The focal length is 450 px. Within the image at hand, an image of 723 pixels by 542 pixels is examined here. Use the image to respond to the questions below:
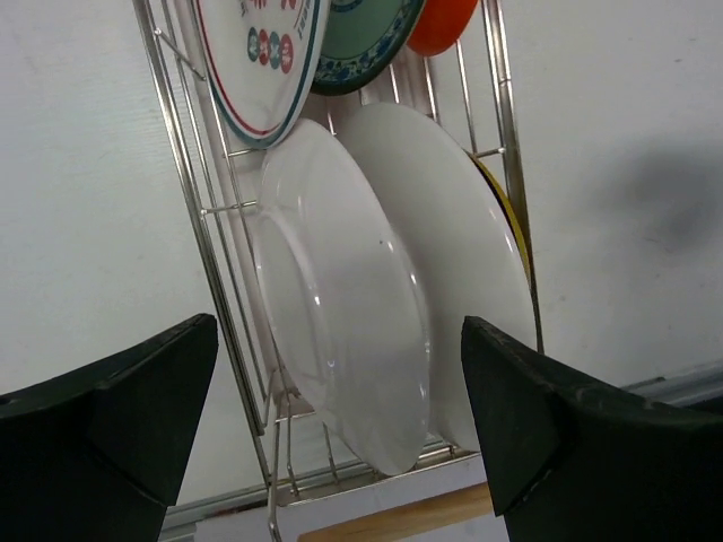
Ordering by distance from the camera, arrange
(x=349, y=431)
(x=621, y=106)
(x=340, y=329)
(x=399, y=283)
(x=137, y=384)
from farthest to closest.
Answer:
(x=621, y=106), (x=349, y=431), (x=340, y=329), (x=399, y=283), (x=137, y=384)

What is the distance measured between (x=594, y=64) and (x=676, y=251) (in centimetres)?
19.5

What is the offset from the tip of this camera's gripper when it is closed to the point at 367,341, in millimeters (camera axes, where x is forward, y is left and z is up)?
(36, -11, -11)

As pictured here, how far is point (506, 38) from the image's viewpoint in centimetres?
37.0

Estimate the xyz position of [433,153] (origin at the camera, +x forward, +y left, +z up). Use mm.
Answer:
(190, -34, 52)

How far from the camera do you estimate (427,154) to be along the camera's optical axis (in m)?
0.19

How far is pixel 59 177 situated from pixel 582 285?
1.507ft

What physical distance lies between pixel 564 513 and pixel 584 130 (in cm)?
39.9

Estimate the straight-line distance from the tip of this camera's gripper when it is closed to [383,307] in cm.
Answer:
3.2

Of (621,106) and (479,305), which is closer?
(479,305)

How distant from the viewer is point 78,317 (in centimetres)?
36.0

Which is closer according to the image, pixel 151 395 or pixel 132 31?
pixel 151 395

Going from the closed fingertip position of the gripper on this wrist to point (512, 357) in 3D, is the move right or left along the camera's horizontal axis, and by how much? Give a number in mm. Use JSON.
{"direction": "right", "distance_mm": 42}

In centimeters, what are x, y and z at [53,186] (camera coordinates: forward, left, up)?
(34.1, 23.2, 6.9)

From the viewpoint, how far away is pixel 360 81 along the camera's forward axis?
0.817 ft

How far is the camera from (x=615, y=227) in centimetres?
41.2

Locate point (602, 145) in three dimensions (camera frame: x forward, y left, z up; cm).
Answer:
(39.7, -22.6, 11.8)

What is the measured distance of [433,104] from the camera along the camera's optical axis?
36.9 cm

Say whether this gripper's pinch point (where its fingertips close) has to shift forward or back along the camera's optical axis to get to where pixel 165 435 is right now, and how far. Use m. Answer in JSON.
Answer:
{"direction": "back", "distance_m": 0.040}

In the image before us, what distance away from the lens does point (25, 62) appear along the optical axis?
0.33 metres

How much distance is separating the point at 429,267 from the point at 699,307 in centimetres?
40.7

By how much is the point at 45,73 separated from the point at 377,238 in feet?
1.04

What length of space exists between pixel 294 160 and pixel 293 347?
9.5 cm

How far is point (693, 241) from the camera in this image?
0.43 m

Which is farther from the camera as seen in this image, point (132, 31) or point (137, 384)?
point (132, 31)

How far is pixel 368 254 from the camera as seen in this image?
175 mm

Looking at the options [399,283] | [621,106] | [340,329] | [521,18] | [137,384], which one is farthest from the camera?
[621,106]
